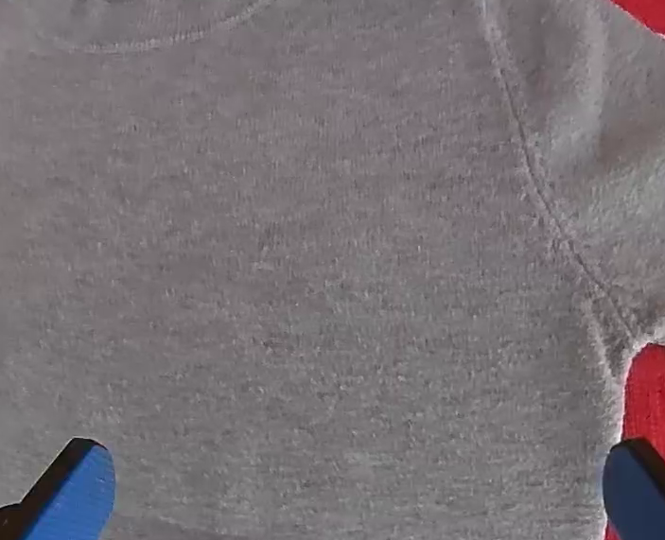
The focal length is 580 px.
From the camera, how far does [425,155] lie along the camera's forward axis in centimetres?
21.5

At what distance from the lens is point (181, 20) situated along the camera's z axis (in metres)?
0.249

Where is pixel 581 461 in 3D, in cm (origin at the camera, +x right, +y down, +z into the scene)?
(8.3, 6.5, 17.7)

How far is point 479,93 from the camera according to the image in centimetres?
21.9

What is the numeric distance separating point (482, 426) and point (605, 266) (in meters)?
0.072

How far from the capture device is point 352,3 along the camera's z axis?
23.9 centimetres

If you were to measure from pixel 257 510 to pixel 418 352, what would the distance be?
0.079m

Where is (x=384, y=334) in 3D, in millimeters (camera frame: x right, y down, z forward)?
(18, 22, 200)

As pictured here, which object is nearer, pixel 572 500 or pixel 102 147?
pixel 572 500

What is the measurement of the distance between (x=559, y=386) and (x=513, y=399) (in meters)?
0.017

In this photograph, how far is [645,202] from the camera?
0.646 feet

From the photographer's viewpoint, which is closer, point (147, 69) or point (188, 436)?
point (188, 436)

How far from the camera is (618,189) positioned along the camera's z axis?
0.655 feet

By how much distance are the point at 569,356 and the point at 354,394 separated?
75mm

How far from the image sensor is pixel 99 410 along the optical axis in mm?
206

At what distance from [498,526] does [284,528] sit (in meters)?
0.073

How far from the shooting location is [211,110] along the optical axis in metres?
0.233

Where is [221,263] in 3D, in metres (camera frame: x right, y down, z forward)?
(-0.041, -0.002, 0.214)

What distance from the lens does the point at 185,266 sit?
216 millimetres

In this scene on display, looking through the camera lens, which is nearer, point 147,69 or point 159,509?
point 159,509

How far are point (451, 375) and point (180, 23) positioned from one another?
195mm
